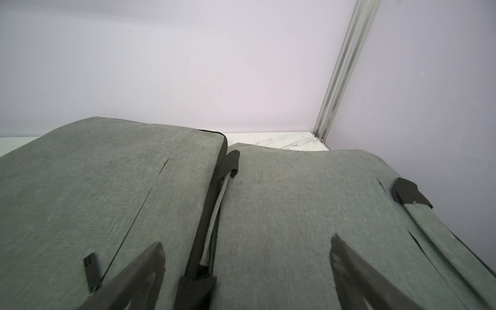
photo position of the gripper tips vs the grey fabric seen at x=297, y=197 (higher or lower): lower
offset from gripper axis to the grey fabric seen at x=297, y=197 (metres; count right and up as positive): 0.068, -0.065
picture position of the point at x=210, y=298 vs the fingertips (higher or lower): lower
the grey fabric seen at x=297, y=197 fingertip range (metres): 0.153
